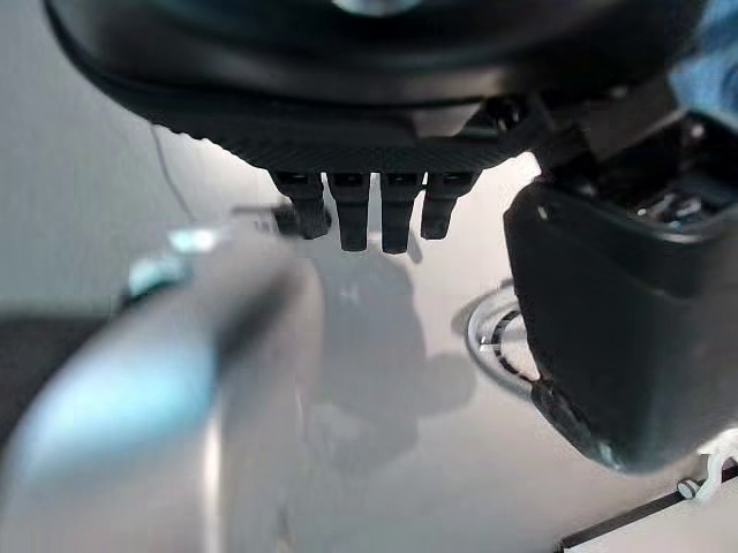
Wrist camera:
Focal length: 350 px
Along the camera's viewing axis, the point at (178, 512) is 4.0 inches out.
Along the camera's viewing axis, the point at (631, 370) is 2.3 inches out.
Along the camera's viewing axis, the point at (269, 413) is 6.0 inches out.
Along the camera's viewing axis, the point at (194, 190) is 24.4 inches out.
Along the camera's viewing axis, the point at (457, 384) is 33.8 inches out.
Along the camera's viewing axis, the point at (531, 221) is 2.4 inches out.
